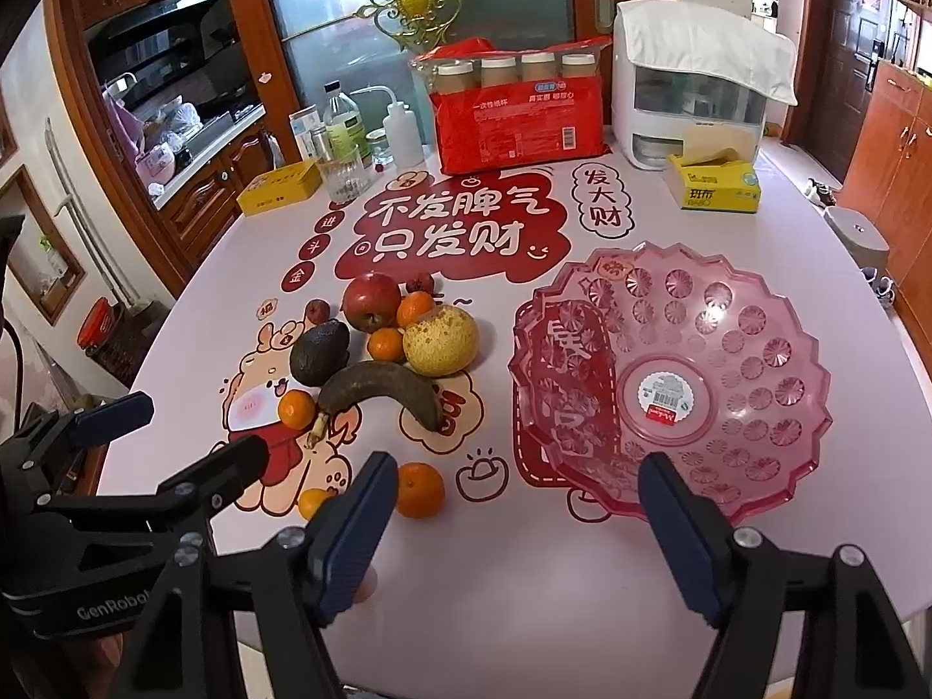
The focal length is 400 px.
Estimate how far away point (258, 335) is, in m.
0.44
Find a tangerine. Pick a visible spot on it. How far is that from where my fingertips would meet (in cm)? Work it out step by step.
Where the fingertips would meet: pixel (521, 460), depth ~ 12.9 cm
Tangerine: pixel (414, 304), depth ~ 38.9 cm
Forward = object depth - fingertip depth = 38.9 - 12.9 = 26.0 cm
Right of the fingertips ~ -10.6 cm
Down from the fingertips ~ -8.4 cm
Straight-line distance = sqrt(forward**2 + right**2 + down**2) = sqrt(26.0**2 + (-10.6)**2 + (-8.4)**2) = 29.3 cm
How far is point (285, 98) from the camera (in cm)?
61.6
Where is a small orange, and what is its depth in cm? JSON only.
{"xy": [421, 486], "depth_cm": 28.2}
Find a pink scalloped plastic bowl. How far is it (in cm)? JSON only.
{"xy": [647, 348], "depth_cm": 37.4}
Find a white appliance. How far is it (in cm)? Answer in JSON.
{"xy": [698, 73], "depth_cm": 41.6}
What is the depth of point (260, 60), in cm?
52.9
